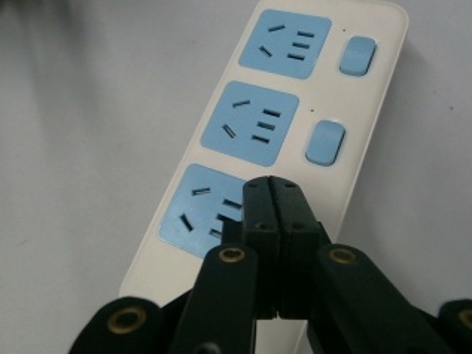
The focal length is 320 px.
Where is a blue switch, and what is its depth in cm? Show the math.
Position in the image: (361, 46)
Endpoints: (344, 51), (371, 60)
Span in the image = √((371 − 344)² + (60 − 51)²) = 28 px
Actual span ≈ 1.2 cm
Distance from the camera = focal length × actual span / span in the image = 320 × 1.2 / 28 = 13.7 cm
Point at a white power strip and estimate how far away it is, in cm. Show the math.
Position in the image: (286, 125)
Endpoints: (199, 121), (351, 194)
Span in the image = √((351 − 199)² + (194 − 121)²) = 169 px
Actual span ≈ 7.0 cm
Distance from the camera = focal length × actual span / span in the image = 320 × 7.0 / 169 = 13.3 cm
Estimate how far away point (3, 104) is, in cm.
21.7
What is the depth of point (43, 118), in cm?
20.5
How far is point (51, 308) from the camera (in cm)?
16.1
